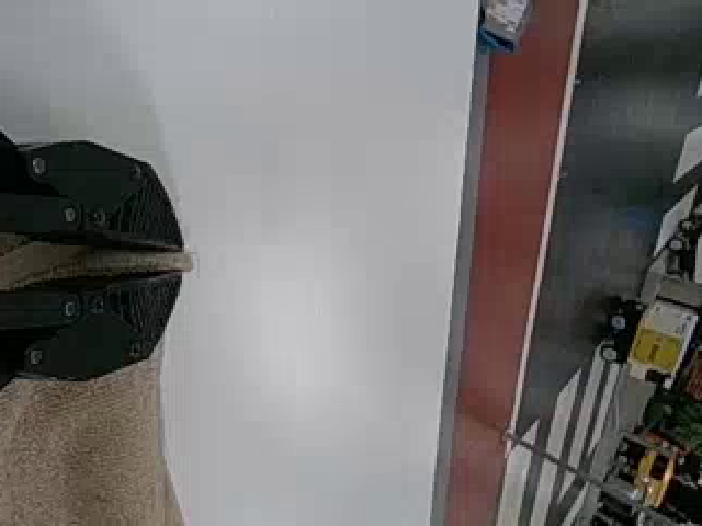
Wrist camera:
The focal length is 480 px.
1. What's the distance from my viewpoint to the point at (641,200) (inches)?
around 181.6 inches
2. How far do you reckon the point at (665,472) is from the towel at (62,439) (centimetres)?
around 891.4 centimetres
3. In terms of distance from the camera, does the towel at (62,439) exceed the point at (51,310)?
yes
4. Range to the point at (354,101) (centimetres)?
around 27.6 centimetres
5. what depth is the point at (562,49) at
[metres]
around 2.416 metres
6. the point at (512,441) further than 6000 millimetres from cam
no
